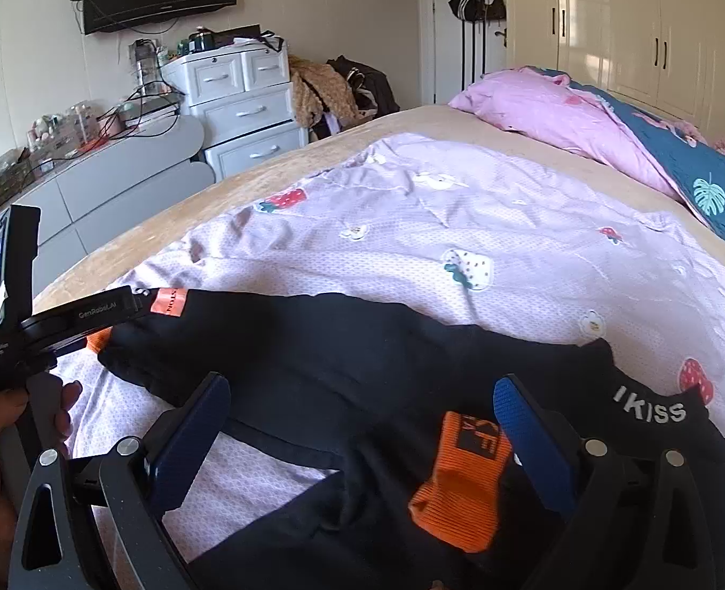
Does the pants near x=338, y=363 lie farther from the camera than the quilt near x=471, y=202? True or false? False.
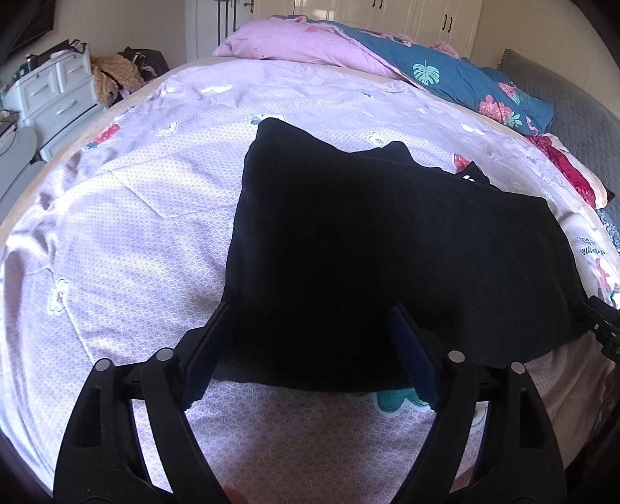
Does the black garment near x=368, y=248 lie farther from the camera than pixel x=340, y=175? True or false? False.
